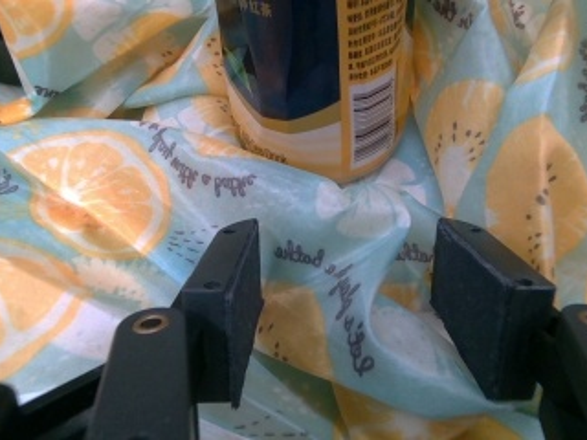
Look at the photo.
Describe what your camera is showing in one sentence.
A dark blue and gold can stands on a wrinkled light blue fabric printed with fruit and writing, with two black gripper fingers in the foreground.

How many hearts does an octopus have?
Three hearts

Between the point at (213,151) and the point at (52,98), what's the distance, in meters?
0.069 m.

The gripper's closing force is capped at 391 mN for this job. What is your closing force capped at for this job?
The closing force is capped at 391 mN.

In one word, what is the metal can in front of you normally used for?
Drinking

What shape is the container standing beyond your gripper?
It is a cylinder.

